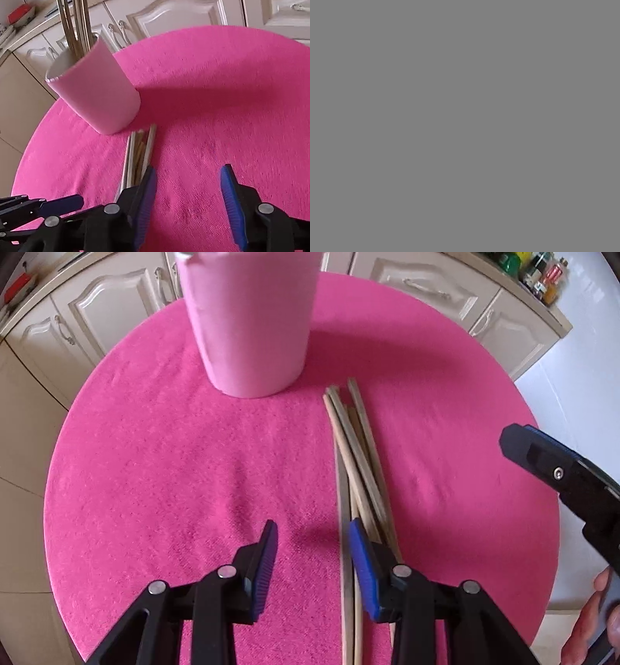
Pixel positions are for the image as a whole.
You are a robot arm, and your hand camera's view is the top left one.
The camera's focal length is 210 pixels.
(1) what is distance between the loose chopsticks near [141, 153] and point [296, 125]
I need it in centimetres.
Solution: 17
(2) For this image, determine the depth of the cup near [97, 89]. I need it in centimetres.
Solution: 22
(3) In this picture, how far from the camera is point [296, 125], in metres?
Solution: 0.17
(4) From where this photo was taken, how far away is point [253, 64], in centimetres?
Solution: 24
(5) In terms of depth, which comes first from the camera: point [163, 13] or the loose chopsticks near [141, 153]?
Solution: loose chopsticks near [141, 153]
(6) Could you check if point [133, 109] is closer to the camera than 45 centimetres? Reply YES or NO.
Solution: YES
